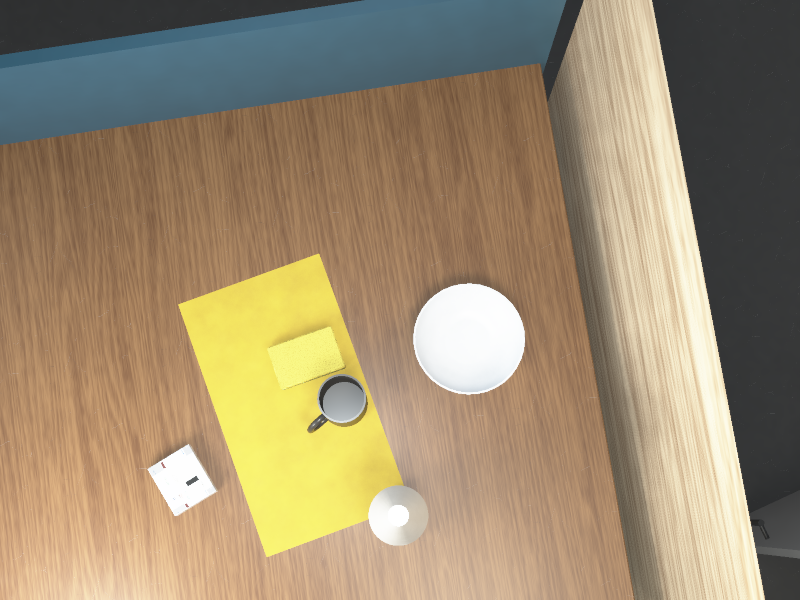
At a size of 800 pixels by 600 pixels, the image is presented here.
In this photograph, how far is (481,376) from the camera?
2385mm

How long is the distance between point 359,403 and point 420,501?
0.999 feet

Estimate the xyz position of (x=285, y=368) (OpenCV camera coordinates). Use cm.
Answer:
(-18.7, 11.2, 237.6)

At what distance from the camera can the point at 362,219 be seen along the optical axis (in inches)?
95.95

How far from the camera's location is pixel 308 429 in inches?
90.76

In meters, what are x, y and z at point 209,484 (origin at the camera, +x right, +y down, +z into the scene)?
(-0.308, 0.298, 2.348)

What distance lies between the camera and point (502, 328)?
7.867 ft

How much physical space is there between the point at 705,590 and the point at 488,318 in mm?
607

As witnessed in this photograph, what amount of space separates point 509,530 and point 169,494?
554 millimetres

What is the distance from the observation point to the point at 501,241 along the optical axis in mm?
2431

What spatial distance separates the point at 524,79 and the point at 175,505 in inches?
36.20

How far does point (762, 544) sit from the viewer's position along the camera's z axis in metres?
2.46

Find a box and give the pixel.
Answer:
(182, 480)

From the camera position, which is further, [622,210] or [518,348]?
[518,348]

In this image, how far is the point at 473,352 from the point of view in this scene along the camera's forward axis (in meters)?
2.40

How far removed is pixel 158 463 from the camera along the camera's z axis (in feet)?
7.72

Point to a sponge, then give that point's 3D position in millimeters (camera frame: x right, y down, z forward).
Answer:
[306, 358], at (-153, 96, 2379)
